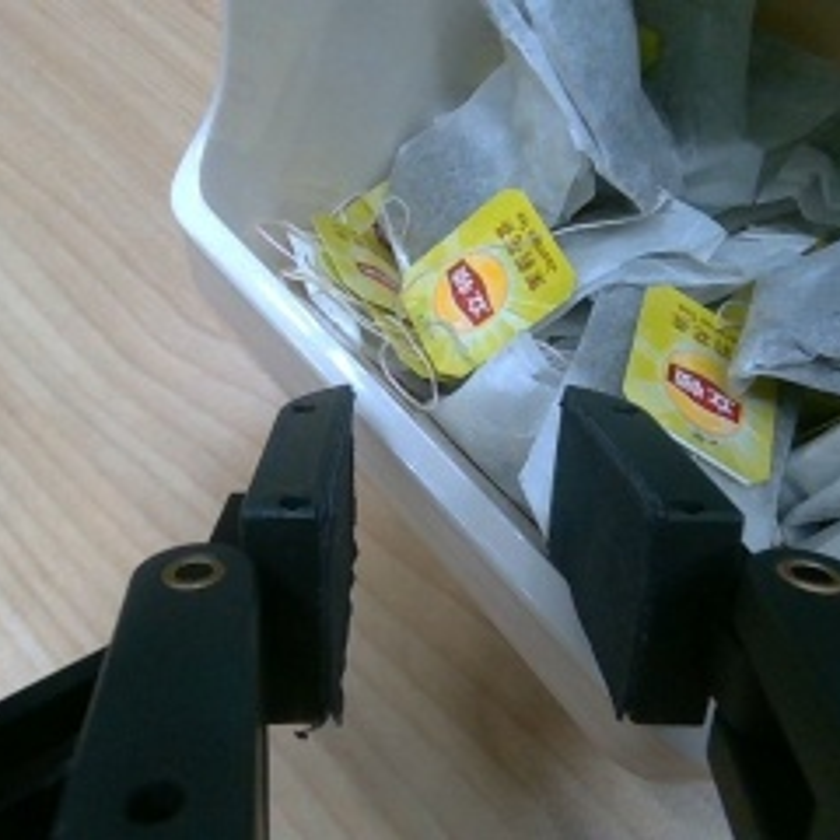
Please say whether the yellow tea bag tag located at (488, 285) appears left or right of the white box located at (348, 68) in the photo.
right
To be placed on the white box located at (348, 68), does the yellow tea bag tag located at (488, 285) have to go down or up in the frame?
up
Would the yellow tea bag tag located at (488, 285) turn out narrow enough for fingers spreading to 1.4 cm? (yes/no)
no
